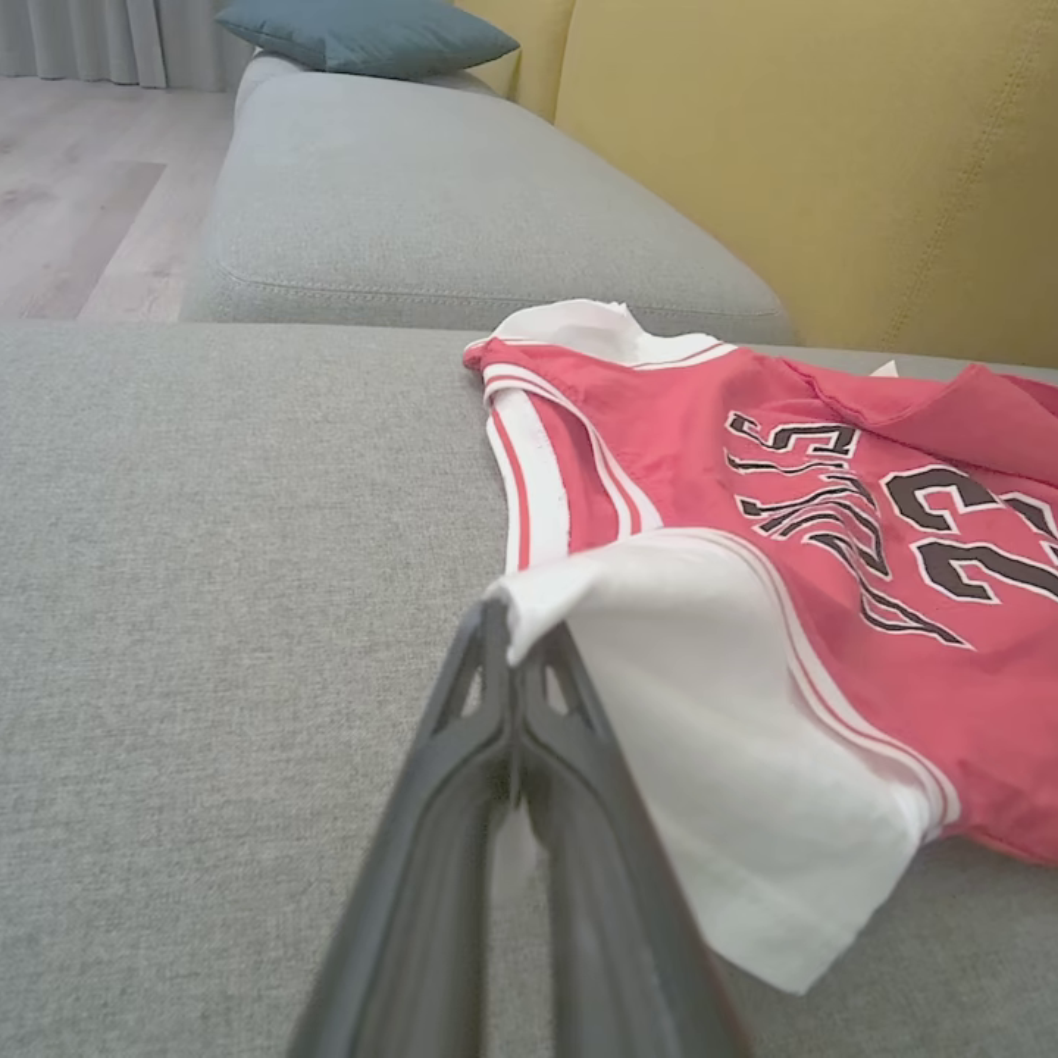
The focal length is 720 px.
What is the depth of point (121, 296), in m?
1.263
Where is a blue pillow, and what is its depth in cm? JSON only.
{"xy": [382, 38], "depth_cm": 138.5}
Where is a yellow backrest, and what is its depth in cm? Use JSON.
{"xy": [951, 159], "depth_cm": 57.3}
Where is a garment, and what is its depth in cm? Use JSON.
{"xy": [957, 607], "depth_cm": 25.3}
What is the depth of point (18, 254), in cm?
136.0
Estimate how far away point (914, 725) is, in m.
0.199
